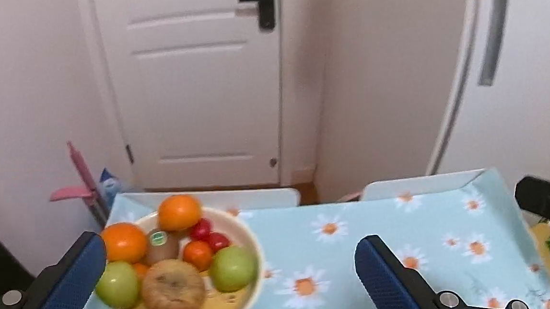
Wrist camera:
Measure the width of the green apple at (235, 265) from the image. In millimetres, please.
55
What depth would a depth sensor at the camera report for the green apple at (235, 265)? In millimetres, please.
303
